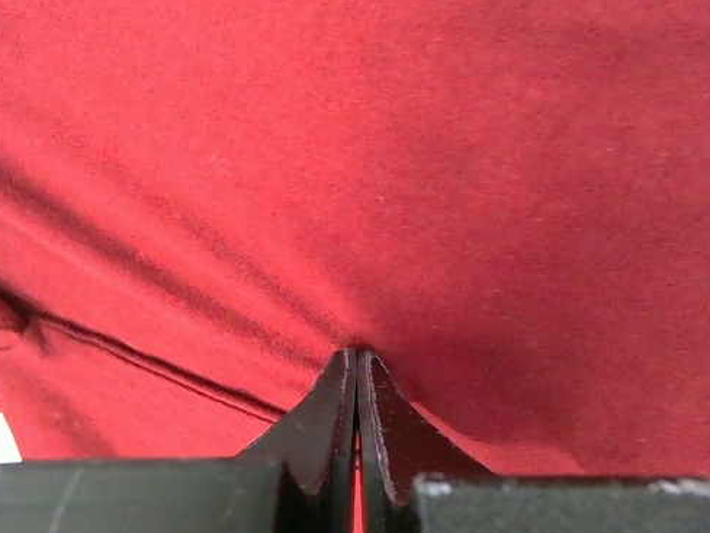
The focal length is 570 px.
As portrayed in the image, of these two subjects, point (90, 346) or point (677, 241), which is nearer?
point (677, 241)

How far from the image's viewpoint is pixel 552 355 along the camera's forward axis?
12.5 cm

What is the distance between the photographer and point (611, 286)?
0.112m

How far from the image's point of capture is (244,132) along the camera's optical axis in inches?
4.98

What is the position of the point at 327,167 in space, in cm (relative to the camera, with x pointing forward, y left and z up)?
(12.3, 0.6, 2.1)

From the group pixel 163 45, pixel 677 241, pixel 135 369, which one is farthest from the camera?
pixel 135 369

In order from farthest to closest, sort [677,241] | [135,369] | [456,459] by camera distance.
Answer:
[135,369]
[677,241]
[456,459]

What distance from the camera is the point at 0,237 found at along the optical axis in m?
0.179

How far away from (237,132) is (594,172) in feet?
0.243

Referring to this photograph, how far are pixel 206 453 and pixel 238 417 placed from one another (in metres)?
0.029

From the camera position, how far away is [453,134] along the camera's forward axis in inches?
4.33

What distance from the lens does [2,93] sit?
15.0 cm

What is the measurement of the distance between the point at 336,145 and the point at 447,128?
24 mm

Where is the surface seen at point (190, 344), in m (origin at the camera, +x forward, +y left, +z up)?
(0.168, 0.048, -0.023)

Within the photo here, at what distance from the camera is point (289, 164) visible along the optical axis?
126 millimetres

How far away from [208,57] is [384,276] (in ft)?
0.197

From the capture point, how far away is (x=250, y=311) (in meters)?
0.152

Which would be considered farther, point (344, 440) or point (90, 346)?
point (90, 346)

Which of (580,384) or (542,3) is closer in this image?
(542,3)

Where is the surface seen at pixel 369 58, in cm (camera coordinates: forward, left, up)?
(10.9, -0.3, 3.9)

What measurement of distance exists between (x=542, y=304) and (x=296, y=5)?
0.077m

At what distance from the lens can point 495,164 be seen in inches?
4.32

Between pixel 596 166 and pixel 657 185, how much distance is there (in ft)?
0.035
